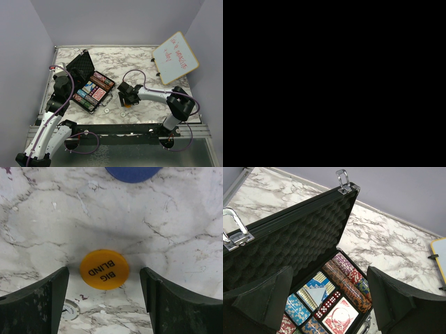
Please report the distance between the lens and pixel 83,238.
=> 13.4 cm
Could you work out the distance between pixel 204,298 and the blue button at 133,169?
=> 8.9 cm
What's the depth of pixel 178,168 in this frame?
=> 10.4 cm
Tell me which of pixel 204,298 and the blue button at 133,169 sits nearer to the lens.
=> pixel 204,298
